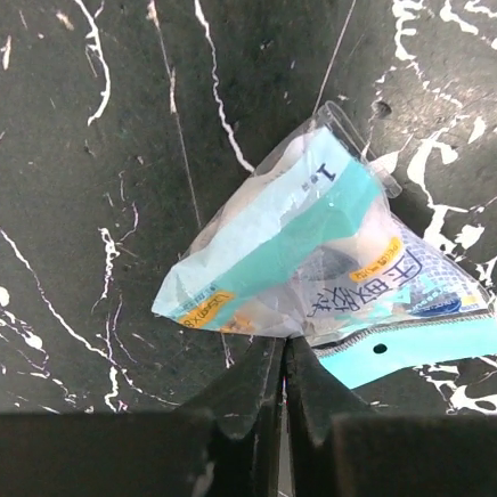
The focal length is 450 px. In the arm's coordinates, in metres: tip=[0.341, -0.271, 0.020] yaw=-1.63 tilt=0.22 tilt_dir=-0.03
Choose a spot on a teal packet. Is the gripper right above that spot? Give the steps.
Teal packet: pixel (306, 255)
Spot straight below the gripper: (283, 330)
Error right in the picture ~ 0.006 m
Error up in the picture ~ 0.047 m
Picture right, in the arm's axes = (cos(yaw), sin(yaw)) = (cos(-1.63), sin(-1.63)) = (-0.059, -0.998)
Picture up, in the arm's axes = (-sin(yaw), cos(yaw)) = (0.998, -0.059)
Move = error right * picture right + error up * picture up = 0.006 * (-0.059, -0.998) + 0.047 * (0.998, -0.059) = (0.047, -0.009) m
Goal = tip + move = (0.341, -0.271) + (0.047, -0.009) = (0.388, -0.280) m
Distance to move = sqrt(0.047**2 + (-0.009)**2) = 0.048 m
Lined up (within 0.02 m)? 0.048 >= 0.02, so no
